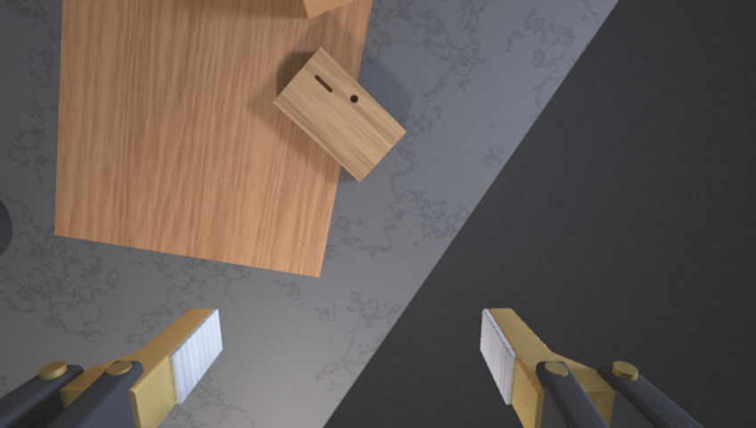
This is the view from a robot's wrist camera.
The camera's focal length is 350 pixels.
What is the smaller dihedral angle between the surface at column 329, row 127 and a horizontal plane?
roughly 0°
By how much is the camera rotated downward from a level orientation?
roughly 76°
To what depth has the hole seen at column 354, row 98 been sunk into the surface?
roughly 15 millimetres
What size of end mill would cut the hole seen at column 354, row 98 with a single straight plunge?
roughly 8 millimetres
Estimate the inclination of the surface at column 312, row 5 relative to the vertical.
roughly 0°
